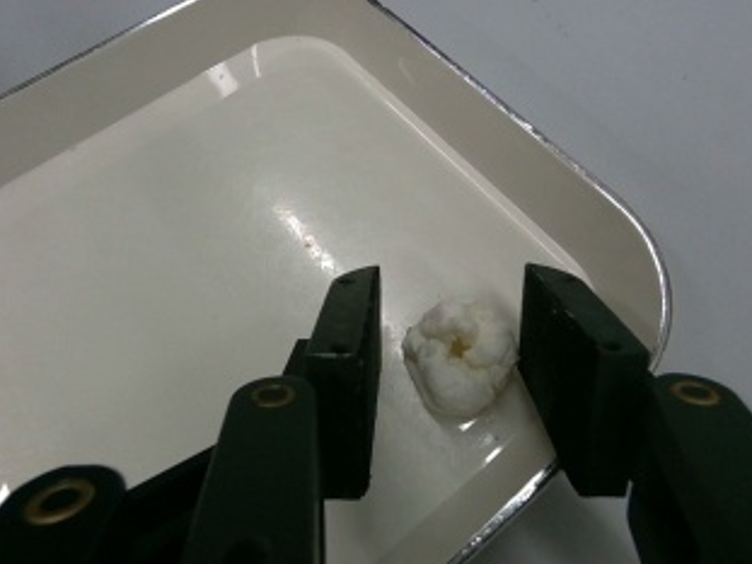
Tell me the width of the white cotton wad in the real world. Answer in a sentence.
Edge to edge, the white cotton wad spans 22 mm.
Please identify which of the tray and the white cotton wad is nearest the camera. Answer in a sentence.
Measured from the camera, the closer of the tray and the white cotton wad is the white cotton wad.
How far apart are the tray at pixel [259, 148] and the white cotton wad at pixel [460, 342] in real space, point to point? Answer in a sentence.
Between the tray at pixel [259, 148] and the white cotton wad at pixel [460, 342], the distance is 79 mm.
